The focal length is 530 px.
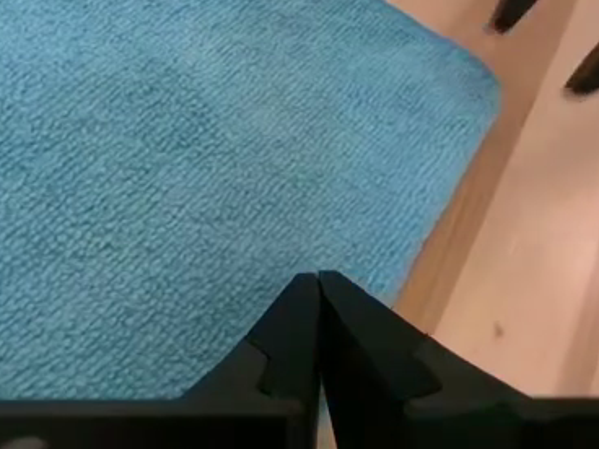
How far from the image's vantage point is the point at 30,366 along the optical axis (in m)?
0.09

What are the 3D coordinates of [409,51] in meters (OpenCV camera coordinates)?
(0.033, -0.052, 0.159)

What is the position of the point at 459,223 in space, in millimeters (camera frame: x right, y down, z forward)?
(42, 0, 144)

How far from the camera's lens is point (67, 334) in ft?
0.31

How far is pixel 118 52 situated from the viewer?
0.397 ft

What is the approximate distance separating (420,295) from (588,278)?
5.8 cm

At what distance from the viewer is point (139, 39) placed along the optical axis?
0.408ft

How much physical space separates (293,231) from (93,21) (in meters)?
0.07

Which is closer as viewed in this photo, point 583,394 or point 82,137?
point 82,137

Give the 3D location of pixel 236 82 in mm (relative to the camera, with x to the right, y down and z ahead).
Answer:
(-16, -36, 131)

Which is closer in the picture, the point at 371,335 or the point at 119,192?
the point at 371,335

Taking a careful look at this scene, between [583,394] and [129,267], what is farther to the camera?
[583,394]

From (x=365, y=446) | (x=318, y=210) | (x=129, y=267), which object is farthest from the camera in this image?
(x=318, y=210)

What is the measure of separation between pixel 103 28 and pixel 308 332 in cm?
9.1

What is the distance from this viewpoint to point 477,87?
164mm

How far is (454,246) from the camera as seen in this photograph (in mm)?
140

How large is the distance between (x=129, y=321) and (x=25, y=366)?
0.02 meters

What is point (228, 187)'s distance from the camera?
119 millimetres

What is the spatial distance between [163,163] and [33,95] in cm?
3.1

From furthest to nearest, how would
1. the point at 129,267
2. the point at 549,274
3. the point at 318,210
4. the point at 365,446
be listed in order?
the point at 549,274 > the point at 318,210 > the point at 129,267 > the point at 365,446

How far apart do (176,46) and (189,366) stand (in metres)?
0.08

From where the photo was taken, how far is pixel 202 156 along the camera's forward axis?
119 millimetres

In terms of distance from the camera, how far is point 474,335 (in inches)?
5.12
